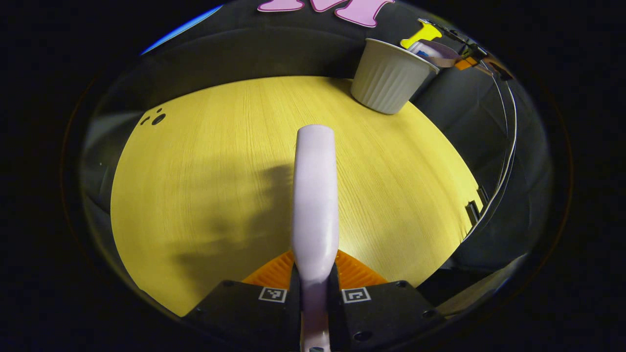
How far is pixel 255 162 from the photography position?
23.7cm

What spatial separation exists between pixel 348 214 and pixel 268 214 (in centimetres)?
11.6

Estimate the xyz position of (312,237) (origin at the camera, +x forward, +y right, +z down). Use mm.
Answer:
(100, 0, 46)

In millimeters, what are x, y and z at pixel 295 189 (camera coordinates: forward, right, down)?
(118, -13, 9)

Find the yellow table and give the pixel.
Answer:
(205,161)

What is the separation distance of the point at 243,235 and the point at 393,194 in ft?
0.825

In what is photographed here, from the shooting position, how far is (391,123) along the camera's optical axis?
363 mm

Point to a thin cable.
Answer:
[515, 125]

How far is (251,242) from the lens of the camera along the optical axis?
178 mm

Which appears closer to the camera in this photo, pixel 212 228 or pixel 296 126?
pixel 212 228

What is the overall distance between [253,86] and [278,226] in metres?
0.417

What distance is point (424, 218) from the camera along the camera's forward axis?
234mm

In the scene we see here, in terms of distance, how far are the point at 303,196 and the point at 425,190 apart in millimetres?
291

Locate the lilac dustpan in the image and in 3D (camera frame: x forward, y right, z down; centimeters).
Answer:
(316, 195), at (11.3, 0.3, 1.4)

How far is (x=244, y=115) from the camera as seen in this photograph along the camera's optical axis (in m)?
0.286

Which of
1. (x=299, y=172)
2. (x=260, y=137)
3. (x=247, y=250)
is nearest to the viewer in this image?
(x=299, y=172)

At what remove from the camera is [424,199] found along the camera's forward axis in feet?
0.842

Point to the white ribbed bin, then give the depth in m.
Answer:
(386, 78), 0.288 m

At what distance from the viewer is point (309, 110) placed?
12.78 inches

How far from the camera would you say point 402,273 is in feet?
0.597

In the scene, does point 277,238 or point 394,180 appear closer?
point 277,238
